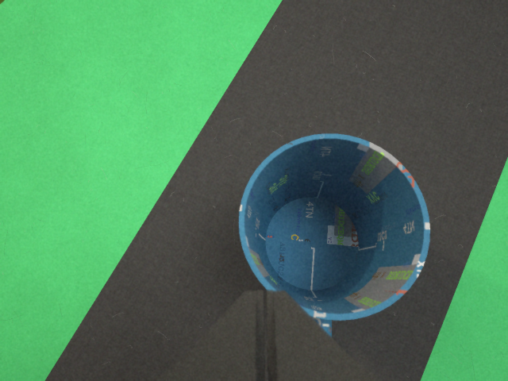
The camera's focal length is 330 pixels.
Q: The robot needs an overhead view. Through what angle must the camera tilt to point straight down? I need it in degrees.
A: About 16°.
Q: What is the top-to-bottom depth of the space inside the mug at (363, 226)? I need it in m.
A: About 0.090 m.
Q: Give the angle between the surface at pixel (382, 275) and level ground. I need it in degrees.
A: About 86°.
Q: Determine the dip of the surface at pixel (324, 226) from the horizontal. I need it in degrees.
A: About 0°.
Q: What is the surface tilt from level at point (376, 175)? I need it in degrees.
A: About 88°.
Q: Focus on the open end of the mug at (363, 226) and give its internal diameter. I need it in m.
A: About 0.079 m.
